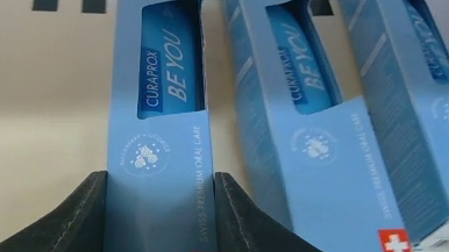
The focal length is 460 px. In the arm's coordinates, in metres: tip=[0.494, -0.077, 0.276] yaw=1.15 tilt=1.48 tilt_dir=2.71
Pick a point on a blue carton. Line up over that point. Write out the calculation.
Blue carton: pixel (315, 167)
Spot straight below the gripper: (162, 183)
Gap right in the picture: about 0.052 m
Gap up in the picture: about 0.007 m
Picture right, in the arm's axes = (cos(yaw), sin(yaw)) = (cos(1.15), sin(1.15)) = (0.408, 0.913)
Picture up, in the arm's axes = (-sin(yaw), cos(yaw)) = (-0.913, 0.408)
Move = gap right * picture right + gap up * picture up = 0.052 * (0.408, 0.913) + 0.007 * (-0.913, 0.408) = (0.015, 0.050) m
New position = tip + move = (0.494, -0.077) + (0.015, 0.050) = (0.509, -0.027) m
Length of the move = sqrt(0.015^2 + 0.050^2) = 0.052 m
Lined up already (within 0.02 m)? 0.052 >= 0.02, so no
